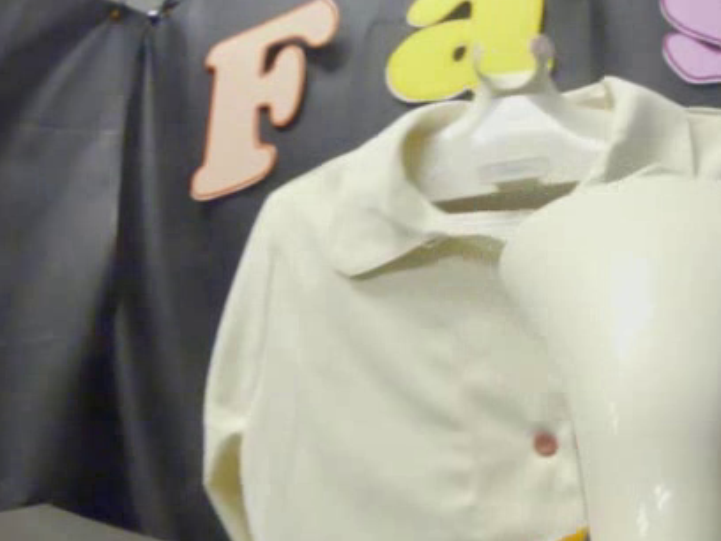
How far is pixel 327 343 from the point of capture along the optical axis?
34.6cm

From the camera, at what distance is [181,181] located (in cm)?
87.3

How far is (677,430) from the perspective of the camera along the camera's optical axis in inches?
4.05

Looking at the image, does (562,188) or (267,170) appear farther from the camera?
(267,170)

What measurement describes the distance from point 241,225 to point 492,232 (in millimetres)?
566

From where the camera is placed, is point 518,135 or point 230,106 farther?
point 230,106

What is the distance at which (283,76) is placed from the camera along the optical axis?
82.6 centimetres

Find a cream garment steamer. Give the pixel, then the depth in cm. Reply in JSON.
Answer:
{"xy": [661, 335], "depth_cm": 11.1}

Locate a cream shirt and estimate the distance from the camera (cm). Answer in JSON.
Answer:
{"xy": [379, 389], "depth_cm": 32.4}

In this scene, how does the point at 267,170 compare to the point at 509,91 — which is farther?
the point at 267,170

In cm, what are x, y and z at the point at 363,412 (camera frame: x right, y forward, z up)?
(-0.3, 32.5, -9.0)

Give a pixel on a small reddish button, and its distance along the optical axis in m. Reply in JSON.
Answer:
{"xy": [545, 442], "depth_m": 0.274}

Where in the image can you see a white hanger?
[504,133]

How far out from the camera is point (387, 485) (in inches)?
12.14

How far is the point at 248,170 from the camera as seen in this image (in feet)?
2.690

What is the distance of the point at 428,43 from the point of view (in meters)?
0.750

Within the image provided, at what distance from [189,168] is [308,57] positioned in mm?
253

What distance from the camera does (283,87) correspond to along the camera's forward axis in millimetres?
822

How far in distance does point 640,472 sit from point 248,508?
30.6 cm

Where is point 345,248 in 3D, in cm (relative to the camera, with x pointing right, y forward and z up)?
(-1.0, 35.4, 1.5)

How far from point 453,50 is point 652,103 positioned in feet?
1.551
